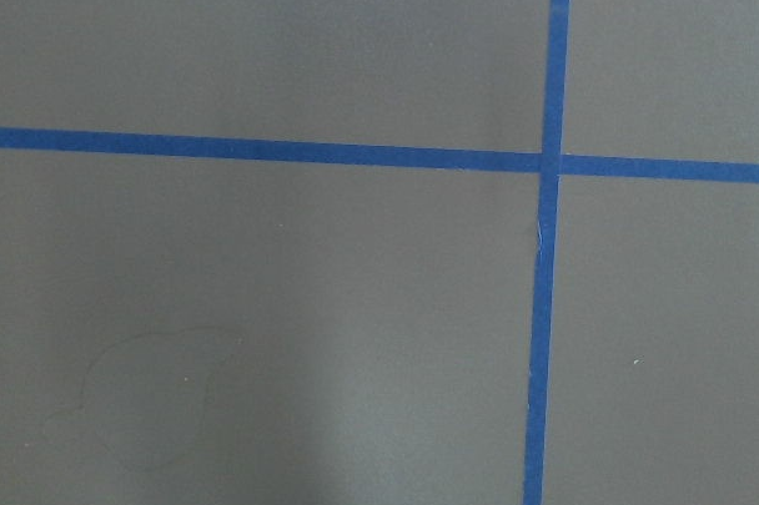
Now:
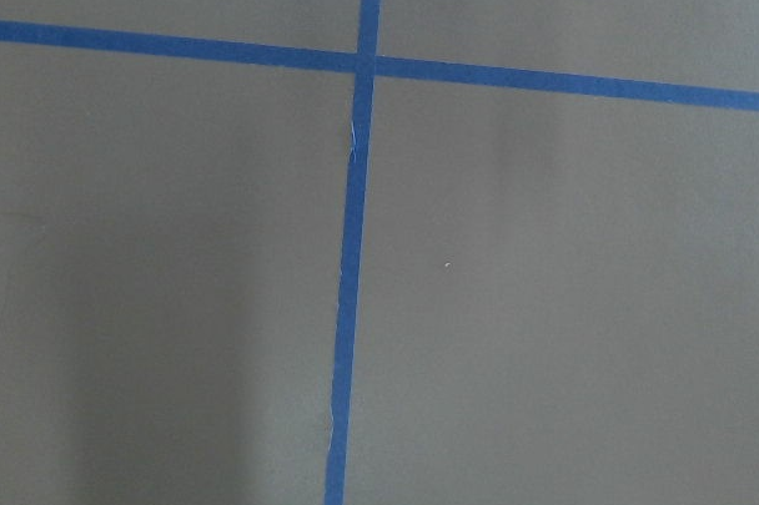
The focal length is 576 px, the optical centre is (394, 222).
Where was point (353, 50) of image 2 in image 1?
[539, 150]
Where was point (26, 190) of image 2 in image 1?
[223, 301]
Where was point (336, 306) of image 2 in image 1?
[525, 405]
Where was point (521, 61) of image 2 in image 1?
[705, 153]
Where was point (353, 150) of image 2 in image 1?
[540, 249]
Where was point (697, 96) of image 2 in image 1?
out of view
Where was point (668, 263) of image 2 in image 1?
out of view
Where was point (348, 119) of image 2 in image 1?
[535, 218]
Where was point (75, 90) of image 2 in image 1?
[269, 201]
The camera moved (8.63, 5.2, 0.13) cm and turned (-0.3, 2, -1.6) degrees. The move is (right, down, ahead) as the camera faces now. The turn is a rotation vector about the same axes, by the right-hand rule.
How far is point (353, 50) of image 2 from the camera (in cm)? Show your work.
Same point in image 1: (539, 150)
Lens distortion: small
Without the rotation = (539, 150) rotated by (0.3, -2, 1.6) degrees = (520, 151)
Shift in x = 520 − 353 = 167 px
Pixels from centre = 520 − 394 = 126 px
Depth = (focal length × move right − pixels from centre × move ahead) / shift = (576 × 8.63 − 126 × 0.13) / 167 = (4970.88 − 16.38) / 167 = 4954.5 / 167 = 29.7 cm
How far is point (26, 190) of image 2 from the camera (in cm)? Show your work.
Same point in image 1: (223, 301)
Lens distortion: small
Without the rotation = (223, 301) rotated by (0.3, -2, 1.6) degrees = (199, 294)
Shift in x = 199 − 26 = 173 px
Pixels from centre = 199 − 394 = -195 px
Depth = (focal length × move right − pixels from centre × move ahead) / shift = (576 × 8.63 − (-195) × 0.13) / 173 = (4970.88 − (-25.35)) / 173 = 4996.23 / 173 = 28.9 cm
